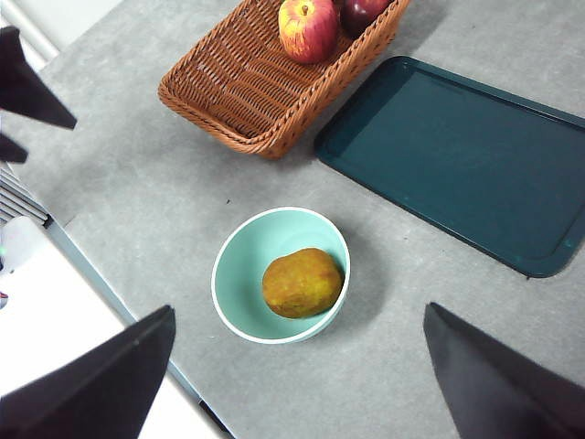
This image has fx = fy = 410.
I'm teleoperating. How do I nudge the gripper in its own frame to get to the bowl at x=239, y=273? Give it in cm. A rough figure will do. 6 centimetres left; 12 centimetres down; 24 centimetres forward
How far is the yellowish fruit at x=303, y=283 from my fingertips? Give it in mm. 218 millimetres
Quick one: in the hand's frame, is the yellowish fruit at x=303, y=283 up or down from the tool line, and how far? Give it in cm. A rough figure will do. 10 centimetres down
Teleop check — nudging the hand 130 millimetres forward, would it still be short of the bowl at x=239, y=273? yes
